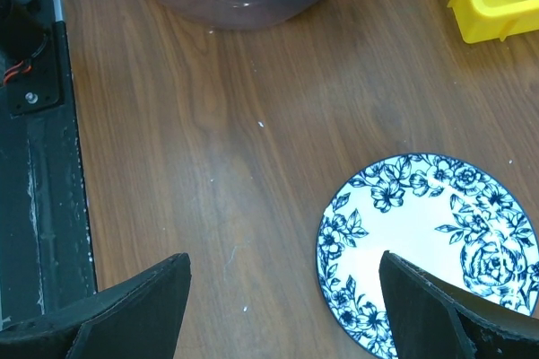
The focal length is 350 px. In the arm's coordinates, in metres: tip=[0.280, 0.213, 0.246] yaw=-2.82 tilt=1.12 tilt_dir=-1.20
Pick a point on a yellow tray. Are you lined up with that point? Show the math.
Yellow tray: pixel (486, 19)
Where the gripper would land if it went straight down: (304, 286)
Offset right in the picture: about 0.190 m
Offset up in the picture: about 0.264 m
Picture right, in the arm's axes = (cos(yaw), sin(yaw)) = (cos(-2.82), sin(-2.82)) = (-0.949, -0.316)
Picture up, in the arm's axes = (-sin(yaw), cos(yaw)) = (0.316, -0.949)
Move = offset right * picture right + offset up * picture up = 0.190 * (-0.949, -0.316) + 0.264 * (0.316, -0.949) = (-0.097, -0.311) m
Goal = tip + move = (0.280, 0.213) + (-0.097, -0.311) = (0.183, -0.098) m
Distance to move = sqrt((-0.097)^2 + (-0.311)^2) = 0.326 m
Lined up (within 0.02 m)? 0.326 >= 0.02, so no
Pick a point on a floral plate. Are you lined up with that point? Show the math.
Floral plate: pixel (432, 208)
Where the gripper would land if it went straight down: (304, 286)
Offset right in the picture: about 0.134 m
Offset up in the picture: about 0.079 m
Picture right, in the arm's axes = (cos(yaw), sin(yaw)) = (cos(-2.82), sin(-2.82)) = (-0.949, -0.316)
Picture up, in the arm's axes = (-sin(yaw), cos(yaw)) = (0.316, -0.949)
Move = offset right * picture right + offset up * picture up = 0.134 * (-0.949, -0.316) + 0.079 * (0.316, -0.949) = (-0.102, -0.117) m
Goal = tip + move = (0.280, 0.213) + (-0.102, -0.117) = (0.178, 0.096) m
Distance to move = sqrt((-0.102)^2 + (-0.117)^2) = 0.155 m
Lined up (within 0.02 m)? 0.155 >= 0.02, so no
